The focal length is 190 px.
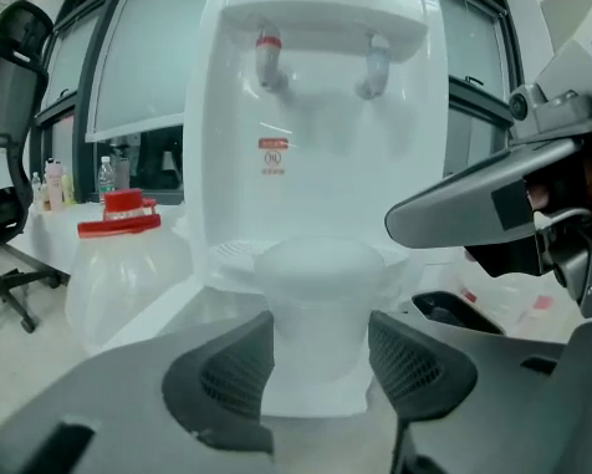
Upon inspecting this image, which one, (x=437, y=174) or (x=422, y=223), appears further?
(x=437, y=174)

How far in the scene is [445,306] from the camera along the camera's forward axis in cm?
46.6

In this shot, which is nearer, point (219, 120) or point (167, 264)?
point (219, 120)

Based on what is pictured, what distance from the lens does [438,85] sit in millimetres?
135

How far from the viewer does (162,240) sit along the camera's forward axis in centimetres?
25.6

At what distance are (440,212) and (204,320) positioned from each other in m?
0.300

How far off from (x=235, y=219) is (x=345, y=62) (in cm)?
23.0

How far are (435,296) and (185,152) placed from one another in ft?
2.242

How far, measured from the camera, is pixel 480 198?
0.054 meters

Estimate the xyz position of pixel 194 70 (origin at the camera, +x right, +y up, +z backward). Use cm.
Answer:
(-11.8, 17.7, -15.1)

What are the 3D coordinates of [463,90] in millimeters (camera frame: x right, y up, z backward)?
(790, 709, -532)

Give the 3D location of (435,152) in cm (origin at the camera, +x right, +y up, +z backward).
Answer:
(15.7, 9.5, -16.5)

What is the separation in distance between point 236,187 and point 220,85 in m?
0.119

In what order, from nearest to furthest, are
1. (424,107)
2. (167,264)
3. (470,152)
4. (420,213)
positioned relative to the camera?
(420,213), (424,107), (167,264), (470,152)

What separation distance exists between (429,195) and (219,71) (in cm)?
23.6

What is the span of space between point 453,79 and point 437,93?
35.16 inches

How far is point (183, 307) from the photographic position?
203 mm

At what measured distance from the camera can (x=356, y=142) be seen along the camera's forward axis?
0.192m

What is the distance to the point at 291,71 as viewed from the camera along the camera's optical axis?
6.72 inches

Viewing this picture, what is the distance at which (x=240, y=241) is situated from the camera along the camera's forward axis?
0.238m

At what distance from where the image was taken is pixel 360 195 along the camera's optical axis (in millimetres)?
211

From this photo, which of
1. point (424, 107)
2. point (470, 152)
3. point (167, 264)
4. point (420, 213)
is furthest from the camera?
point (470, 152)

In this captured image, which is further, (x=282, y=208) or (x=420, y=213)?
(x=282, y=208)
